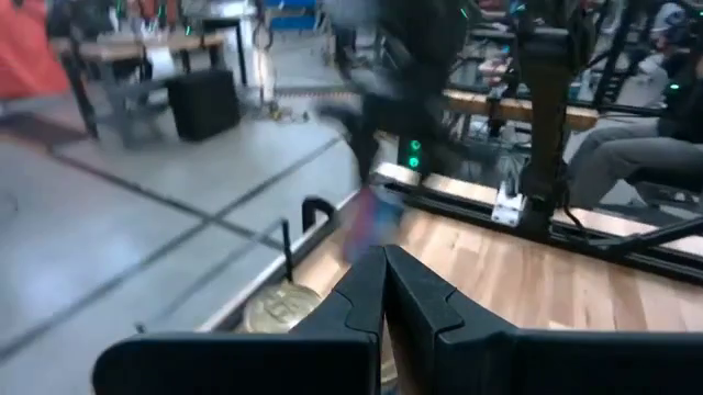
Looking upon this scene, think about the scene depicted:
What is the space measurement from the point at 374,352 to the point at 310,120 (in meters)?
4.32

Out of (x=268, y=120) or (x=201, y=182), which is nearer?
(x=201, y=182)

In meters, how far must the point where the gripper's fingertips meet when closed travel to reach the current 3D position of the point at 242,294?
0.51

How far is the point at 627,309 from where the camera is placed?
0.57 metres

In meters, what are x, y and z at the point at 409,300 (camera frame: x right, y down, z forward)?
(0.011, 0.021, 0.074)

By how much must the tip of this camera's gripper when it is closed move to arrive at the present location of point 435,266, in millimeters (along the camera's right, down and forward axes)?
(142, 103, 551)

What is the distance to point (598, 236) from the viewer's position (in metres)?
0.70

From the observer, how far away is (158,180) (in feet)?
9.42

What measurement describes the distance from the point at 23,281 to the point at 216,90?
2318mm

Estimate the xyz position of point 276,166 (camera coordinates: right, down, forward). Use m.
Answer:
(-0.682, -0.302, 3.133)

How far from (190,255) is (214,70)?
2252 millimetres

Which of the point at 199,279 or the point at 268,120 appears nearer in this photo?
the point at 199,279

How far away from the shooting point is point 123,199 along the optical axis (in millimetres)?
2626

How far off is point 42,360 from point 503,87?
2474 millimetres

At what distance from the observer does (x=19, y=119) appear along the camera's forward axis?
4016 millimetres

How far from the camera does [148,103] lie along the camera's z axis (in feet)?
12.93

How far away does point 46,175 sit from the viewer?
292.3 centimetres

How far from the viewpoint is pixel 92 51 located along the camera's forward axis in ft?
10.02

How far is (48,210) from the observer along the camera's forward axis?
2477mm

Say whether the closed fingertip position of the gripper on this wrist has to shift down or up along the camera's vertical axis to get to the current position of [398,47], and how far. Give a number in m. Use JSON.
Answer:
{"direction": "up", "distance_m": 0.136}

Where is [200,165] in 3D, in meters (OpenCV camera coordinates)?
(-1.351, -0.312, 3.127)

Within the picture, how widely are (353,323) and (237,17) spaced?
5269 millimetres

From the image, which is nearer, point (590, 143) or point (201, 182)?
point (590, 143)

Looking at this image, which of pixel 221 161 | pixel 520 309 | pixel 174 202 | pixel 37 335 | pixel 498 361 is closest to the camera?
pixel 498 361

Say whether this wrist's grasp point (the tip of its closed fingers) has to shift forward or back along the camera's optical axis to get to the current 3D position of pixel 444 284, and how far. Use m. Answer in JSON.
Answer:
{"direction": "back", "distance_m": 0.033}

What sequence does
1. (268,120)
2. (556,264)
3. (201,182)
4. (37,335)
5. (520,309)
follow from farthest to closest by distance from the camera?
(268,120)
(201,182)
(37,335)
(556,264)
(520,309)

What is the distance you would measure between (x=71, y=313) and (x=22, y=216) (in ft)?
4.01
